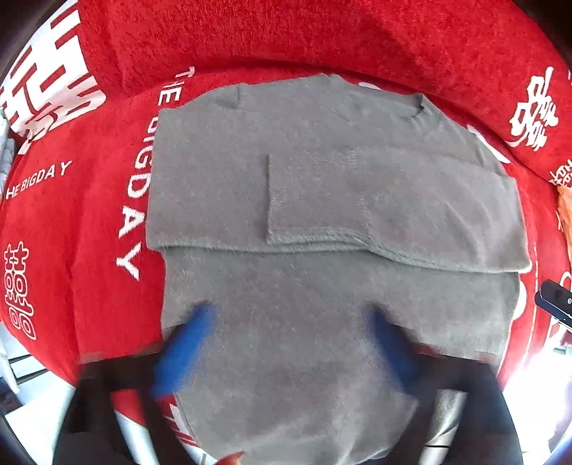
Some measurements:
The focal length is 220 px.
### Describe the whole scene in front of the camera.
A grey garment lies partly folded on a red cloth printed with white lettering and Chinese-style characters. Two blurry, dark gripper fingers with blue parts reach in from the bottom of the view. Parts of other items show at the edges, including a dark object on the right.

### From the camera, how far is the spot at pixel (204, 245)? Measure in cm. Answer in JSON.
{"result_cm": 15.1}

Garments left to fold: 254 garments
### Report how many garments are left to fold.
There are 254 garments left to fold.

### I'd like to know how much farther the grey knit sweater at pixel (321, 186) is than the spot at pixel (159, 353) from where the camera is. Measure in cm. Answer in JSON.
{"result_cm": 9.7}

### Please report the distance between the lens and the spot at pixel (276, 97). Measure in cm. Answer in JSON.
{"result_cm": 18.9}

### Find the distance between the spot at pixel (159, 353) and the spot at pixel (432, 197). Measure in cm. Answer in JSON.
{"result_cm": 22.3}

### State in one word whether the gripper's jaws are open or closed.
Open

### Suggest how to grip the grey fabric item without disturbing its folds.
Pinch the layers together gently.

